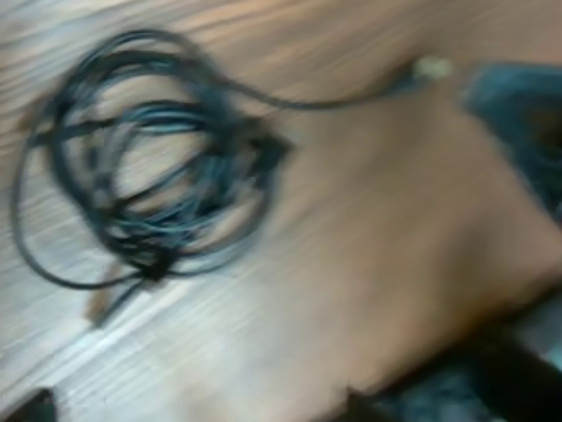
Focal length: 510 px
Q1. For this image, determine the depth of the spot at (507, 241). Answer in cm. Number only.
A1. 47.8

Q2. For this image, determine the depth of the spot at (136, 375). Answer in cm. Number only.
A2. 33.7

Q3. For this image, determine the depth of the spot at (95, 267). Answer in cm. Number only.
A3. 29.9

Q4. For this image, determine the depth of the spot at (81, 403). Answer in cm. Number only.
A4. 32.4

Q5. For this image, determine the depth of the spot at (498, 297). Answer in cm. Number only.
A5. 49.9

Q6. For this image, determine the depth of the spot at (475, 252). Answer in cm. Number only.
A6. 46.2

